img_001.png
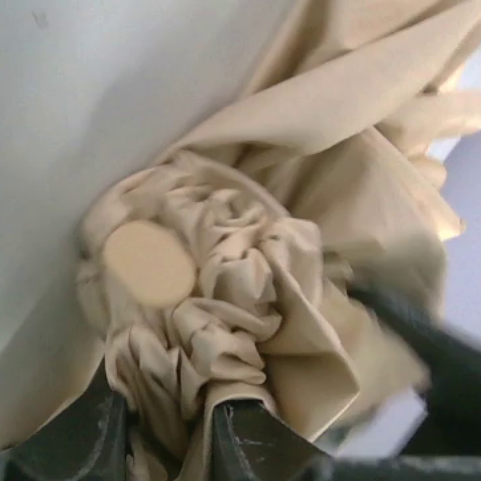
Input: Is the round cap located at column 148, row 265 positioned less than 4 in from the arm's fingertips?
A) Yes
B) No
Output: A
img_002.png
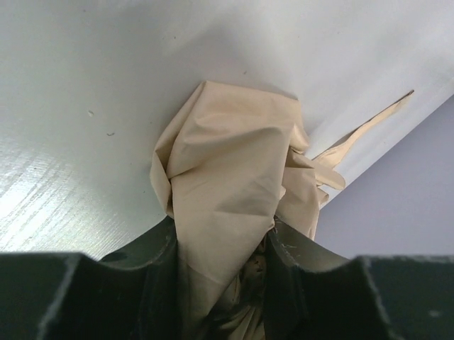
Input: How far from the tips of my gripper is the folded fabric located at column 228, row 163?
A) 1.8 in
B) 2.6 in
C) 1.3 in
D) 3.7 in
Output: A
